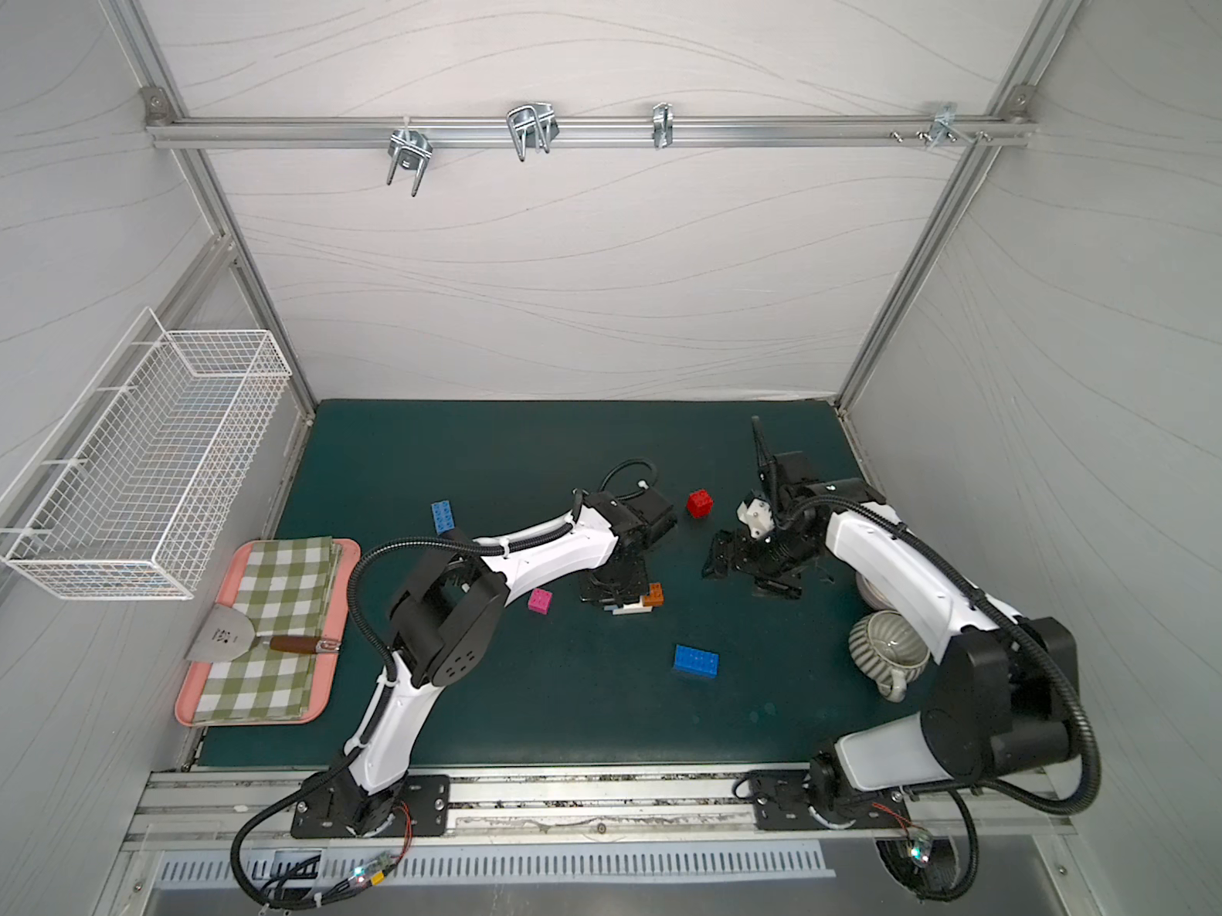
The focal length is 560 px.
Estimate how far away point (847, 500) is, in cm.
61.3
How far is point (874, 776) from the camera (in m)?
0.609
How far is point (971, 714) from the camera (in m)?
0.441
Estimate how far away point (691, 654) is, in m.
0.868
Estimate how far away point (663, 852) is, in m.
0.720
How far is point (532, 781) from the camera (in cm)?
77.9
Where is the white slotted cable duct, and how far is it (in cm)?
(781, 858), 71.8 cm
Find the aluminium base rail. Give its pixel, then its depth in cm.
(605, 802), 76.3 cm
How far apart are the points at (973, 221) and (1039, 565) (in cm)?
54.9
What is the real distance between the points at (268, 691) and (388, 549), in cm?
51.9
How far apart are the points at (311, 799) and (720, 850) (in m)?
0.536
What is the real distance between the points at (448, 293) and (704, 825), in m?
0.947
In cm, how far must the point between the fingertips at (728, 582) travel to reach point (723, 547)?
9.7
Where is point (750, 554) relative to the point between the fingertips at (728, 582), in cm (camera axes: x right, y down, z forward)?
0.3, -5.8, -8.6
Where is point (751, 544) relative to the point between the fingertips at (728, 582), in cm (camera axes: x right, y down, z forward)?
0.7, -7.0, -7.8
